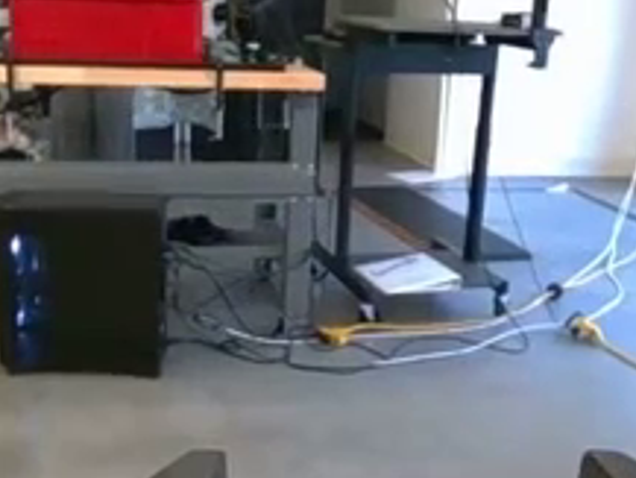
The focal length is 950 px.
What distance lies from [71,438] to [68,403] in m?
0.211

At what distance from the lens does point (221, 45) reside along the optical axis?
10.243 feet

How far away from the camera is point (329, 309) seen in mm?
3253

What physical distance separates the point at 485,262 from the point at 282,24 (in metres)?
1.239

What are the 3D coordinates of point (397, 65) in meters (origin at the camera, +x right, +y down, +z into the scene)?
(0.260, -0.566, 3.227)

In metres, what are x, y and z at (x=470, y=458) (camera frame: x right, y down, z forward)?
(0.380, 0.550, 2.332)

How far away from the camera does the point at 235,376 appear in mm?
2764

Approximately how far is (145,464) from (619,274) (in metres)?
2.565

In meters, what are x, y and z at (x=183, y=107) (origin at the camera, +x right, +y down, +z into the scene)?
(-0.435, -0.417, 3.104)

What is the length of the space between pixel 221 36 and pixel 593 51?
9.035 ft

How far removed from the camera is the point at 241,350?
298.5 centimetres

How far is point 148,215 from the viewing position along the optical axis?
102.91 inches

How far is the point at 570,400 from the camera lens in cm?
273.5

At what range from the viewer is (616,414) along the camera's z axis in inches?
104.62

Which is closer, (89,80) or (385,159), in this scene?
(89,80)

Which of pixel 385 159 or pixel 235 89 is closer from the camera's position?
pixel 235 89

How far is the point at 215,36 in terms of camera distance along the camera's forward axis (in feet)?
10.619

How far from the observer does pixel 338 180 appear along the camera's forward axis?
348.0 centimetres

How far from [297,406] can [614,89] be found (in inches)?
136.17

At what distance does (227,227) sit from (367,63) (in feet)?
2.364
